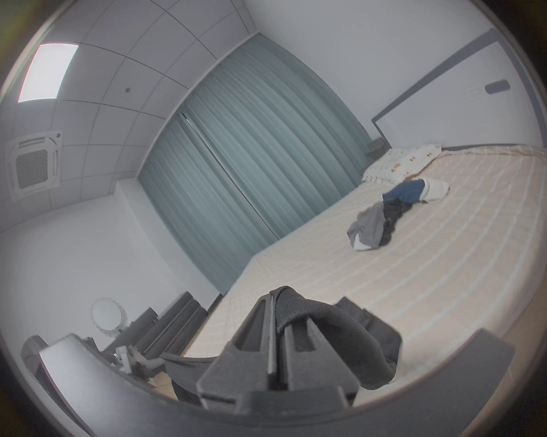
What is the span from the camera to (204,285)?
2.43m

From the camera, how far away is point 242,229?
2058 mm

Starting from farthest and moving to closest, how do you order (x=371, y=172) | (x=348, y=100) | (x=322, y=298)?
1. (x=348, y=100)
2. (x=371, y=172)
3. (x=322, y=298)

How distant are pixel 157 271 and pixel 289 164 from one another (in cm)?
274.1

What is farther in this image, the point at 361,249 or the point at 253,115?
the point at 253,115

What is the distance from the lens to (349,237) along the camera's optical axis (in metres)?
0.69

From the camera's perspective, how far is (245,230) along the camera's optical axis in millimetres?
2055

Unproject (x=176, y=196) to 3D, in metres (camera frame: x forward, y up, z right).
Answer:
(2.178, 0.363, -1.607)

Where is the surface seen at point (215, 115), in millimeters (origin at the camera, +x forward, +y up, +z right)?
(1691, 1405, -790)

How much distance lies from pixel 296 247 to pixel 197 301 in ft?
7.04

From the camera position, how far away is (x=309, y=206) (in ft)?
5.83

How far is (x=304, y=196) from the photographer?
1.76m

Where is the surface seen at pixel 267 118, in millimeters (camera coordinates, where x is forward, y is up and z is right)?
(1589, 1224, -61)

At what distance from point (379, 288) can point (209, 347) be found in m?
0.85

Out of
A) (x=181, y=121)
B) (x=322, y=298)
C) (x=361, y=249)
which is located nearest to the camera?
(x=322, y=298)

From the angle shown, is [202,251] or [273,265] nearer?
[273,265]

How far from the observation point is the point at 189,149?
6.234ft

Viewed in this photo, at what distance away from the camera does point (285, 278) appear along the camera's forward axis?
82.0 centimetres

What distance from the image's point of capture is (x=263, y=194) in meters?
1.86

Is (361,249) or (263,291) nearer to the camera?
(361,249)

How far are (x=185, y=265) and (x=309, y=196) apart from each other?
2393 mm

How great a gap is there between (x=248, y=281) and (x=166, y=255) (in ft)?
6.28

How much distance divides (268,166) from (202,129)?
1.12m
